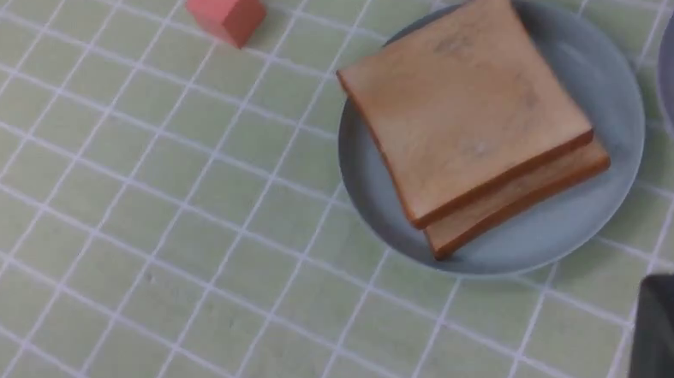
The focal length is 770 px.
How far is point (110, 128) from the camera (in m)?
0.561
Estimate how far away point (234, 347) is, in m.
0.467
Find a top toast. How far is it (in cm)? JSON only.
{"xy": [469, 111], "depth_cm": 45.4}
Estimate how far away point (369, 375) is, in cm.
44.3
